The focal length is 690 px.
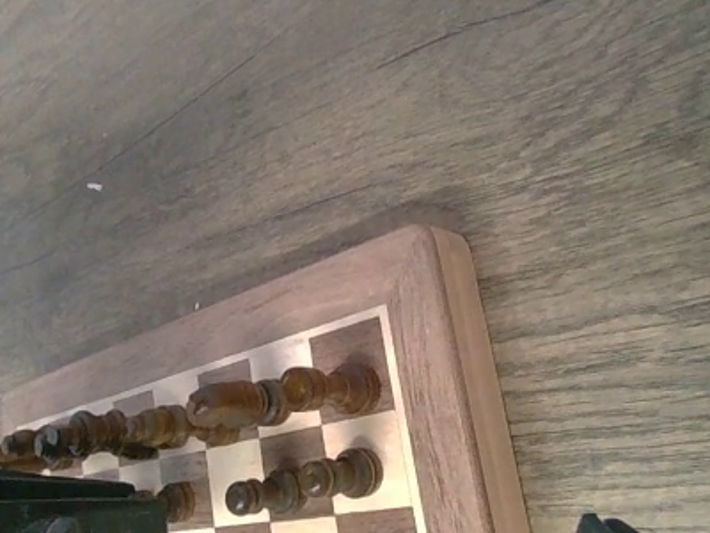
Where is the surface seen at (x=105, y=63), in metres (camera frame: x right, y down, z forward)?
(-0.142, -0.115, 0.393)

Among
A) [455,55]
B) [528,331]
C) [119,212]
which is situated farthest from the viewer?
[119,212]

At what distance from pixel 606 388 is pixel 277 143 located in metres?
0.167

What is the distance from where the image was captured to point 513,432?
215 millimetres

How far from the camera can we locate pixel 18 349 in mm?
420

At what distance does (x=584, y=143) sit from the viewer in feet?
0.703

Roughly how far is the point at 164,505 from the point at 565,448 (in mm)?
143

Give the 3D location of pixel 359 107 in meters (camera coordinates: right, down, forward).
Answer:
(0.001, -0.061, 0.271)

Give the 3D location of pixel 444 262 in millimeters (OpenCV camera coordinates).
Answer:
(27, -1, 216)

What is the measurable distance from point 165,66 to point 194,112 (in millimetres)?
39

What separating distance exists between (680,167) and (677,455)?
0.256ft

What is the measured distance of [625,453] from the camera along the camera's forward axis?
0.194 m

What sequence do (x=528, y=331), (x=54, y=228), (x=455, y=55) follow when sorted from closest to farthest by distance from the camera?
(x=528, y=331) → (x=455, y=55) → (x=54, y=228)

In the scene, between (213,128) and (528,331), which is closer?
(528,331)

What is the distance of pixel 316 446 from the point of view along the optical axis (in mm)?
231

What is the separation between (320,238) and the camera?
0.275 m

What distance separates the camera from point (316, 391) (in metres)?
0.201

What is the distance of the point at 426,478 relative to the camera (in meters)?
0.204

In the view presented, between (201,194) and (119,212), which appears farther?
(119,212)

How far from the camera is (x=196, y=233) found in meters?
0.324

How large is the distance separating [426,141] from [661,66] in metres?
0.078

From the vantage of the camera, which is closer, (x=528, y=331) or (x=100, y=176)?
(x=528, y=331)

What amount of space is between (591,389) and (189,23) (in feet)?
0.854
